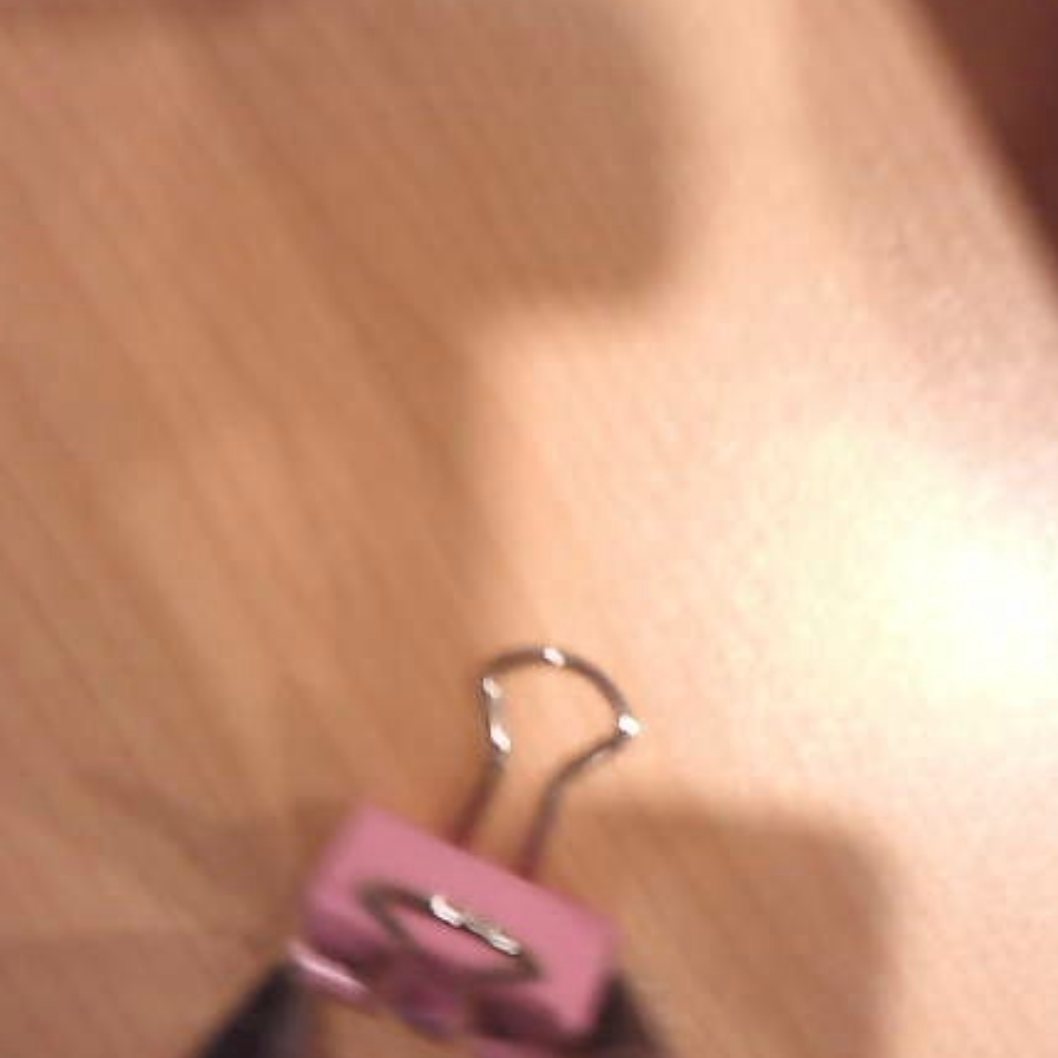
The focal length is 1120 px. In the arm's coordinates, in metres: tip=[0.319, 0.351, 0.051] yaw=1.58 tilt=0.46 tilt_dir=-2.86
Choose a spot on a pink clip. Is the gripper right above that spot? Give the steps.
Pink clip: pixel (420, 928)
Going straight down, the gripper lands at: (441, 992)
Error right in the picture ≈ -0.001 m
Error up in the picture ≈ 0.008 m
Picture right, in the arm's axes = (cos(yaw), sin(yaw)) = (cos(1.58), sin(1.58)) = (-0.009, 1.000)
Picture up, in the arm's axes = (-sin(yaw), cos(yaw)) = (-1.000, -0.009)
Move = error right × picture right + error up × picture up = -0.001 × (-0.009, 1.000) + 0.008 × (-1.000, -0.009) = (-0.008, -0.001) m
New position = tip + move = (0.319, 0.351) + (-0.008, -0.001) = (0.311, 0.350) m
Length of the move = √((-0.008)² + (-0.001)²) = 0.008 m
Lined up (within 0.02 m)? 0.008 < 0.02, so yes
